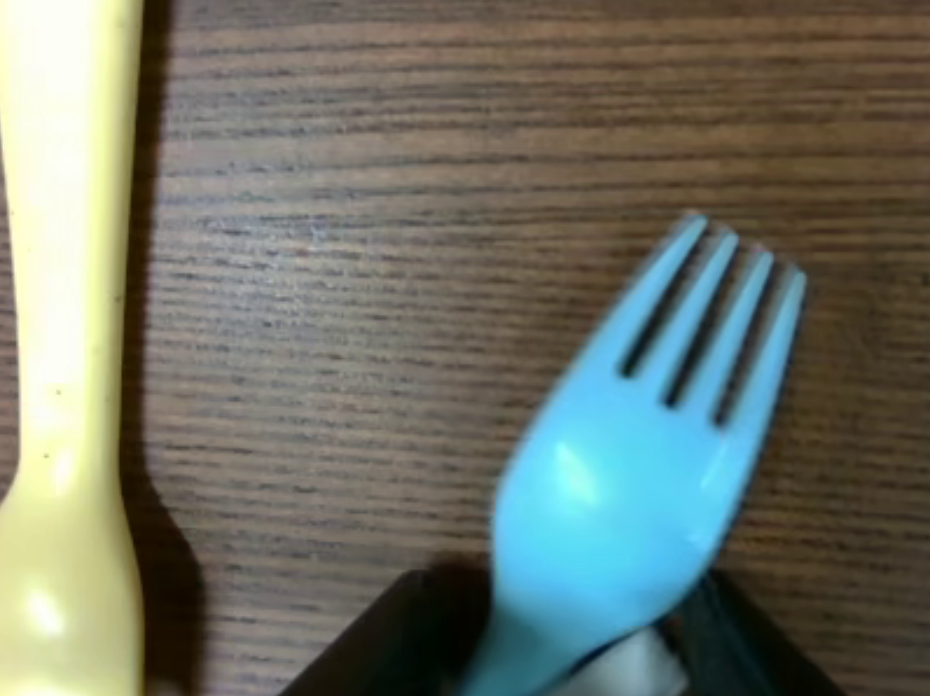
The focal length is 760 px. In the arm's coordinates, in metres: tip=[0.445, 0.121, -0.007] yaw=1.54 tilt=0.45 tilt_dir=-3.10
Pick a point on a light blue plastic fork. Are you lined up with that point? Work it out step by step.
Light blue plastic fork: at (643, 442)
Spot straight below the gripper: (563, 606)
Error right in the image ~ 0.009 m
Error up in the image ~ 0.021 m
Image right, in the arm's axes = (cos(yaw), sin(yaw)) = (cos(1.54), sin(1.54)) = (0.031, 1.000)
Image up, in the arm's axes = (-sin(yaw), cos(yaw)) = (-1.000, 0.031)
Move = error right * image right + error up * image up = 0.009 * (0.031, 1.000) + 0.021 * (-1.000, 0.031) = (-0.021, 0.010) m
Goal = tip + move = (0.445, 0.121) + (-0.021, 0.010) = (0.424, 0.131) m
Distance to move = sqrt((-0.021)**2 + 0.010**2) = 0.023 m
Lined up (within 0.02 m)? 0.023 >= 0.02, so no
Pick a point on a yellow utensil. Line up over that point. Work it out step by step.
Yellow utensil: at (59, 267)
Spot straight below the gripper: (563, 606)
Error right in the image ~ -0.065 m
Error up in the image ~ 0.043 m
Image right, in the arm's axes = (cos(yaw), sin(yaw)) = (cos(1.54), sin(1.54)) = (0.031, 1.000)
Image up, in the arm's axes = (-sin(yaw), cos(yaw)) = (-1.000, 0.031)
Move = error right * image right + error up * image up = -0.065 * (0.031, 1.000) + 0.043 * (-1.000, 0.031) = (-0.045, -0.064) m
Goal = tip + move = (0.445, 0.121) + (-0.045, -0.064) = (0.400, 0.057) m
Distance to move = sqrt((-0.045)**2 + (-0.064)**2) = 0.078 m
Lined up to begin with (within 0.02 m)? 0.078 >= 0.02, so no
